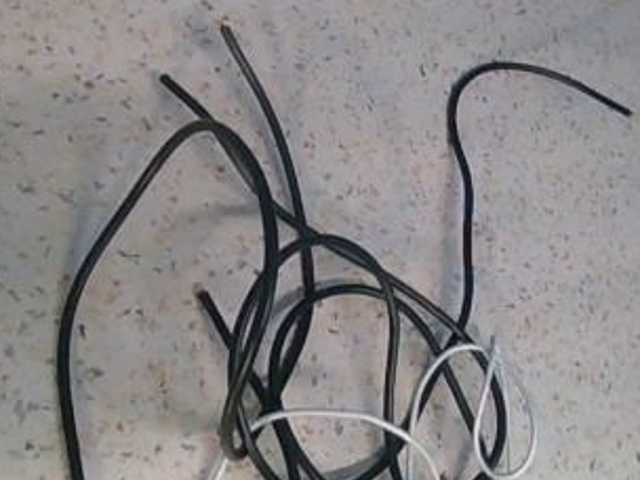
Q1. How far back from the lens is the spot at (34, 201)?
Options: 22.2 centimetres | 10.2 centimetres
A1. 22.2 centimetres

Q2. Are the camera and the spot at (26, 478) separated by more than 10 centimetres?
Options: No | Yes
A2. Yes

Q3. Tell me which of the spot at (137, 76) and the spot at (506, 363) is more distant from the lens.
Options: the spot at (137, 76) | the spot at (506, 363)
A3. the spot at (506, 363)

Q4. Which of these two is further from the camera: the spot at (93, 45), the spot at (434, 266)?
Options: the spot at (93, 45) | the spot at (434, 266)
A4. the spot at (434, 266)

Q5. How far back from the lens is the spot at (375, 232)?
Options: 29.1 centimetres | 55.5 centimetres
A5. 29.1 centimetres

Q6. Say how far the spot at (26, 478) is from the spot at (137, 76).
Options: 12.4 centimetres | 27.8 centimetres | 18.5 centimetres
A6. 12.4 centimetres

